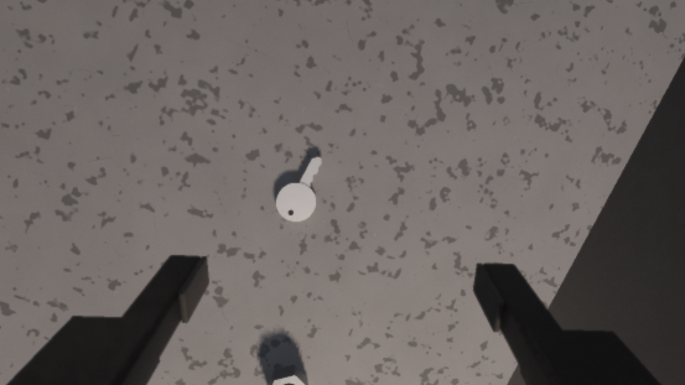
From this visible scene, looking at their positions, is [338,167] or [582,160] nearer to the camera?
[338,167]

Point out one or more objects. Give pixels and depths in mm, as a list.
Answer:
- key (299,194): 293 mm

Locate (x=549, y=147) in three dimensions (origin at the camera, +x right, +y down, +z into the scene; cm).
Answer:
(15.0, -3.2, 32.0)

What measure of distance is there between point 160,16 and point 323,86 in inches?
4.24

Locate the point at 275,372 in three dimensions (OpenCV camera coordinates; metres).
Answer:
(-0.048, 0.130, 0.314)

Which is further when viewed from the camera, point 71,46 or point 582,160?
point 582,160

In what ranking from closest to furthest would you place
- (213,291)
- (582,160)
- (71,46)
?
(71,46) → (213,291) → (582,160)

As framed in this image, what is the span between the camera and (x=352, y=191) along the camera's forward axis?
0.993 feet

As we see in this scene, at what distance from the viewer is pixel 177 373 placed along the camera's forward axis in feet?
1.007

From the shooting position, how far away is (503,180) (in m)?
0.319

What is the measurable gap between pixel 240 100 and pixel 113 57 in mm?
79

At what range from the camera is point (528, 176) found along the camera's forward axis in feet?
1.055

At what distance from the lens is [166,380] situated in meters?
0.307

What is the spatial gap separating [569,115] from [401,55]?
5.17 inches

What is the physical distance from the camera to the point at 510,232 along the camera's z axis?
328 millimetres

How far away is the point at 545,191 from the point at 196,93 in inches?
10.05

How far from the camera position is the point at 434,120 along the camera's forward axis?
0.303 metres

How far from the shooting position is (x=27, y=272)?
27.8 cm
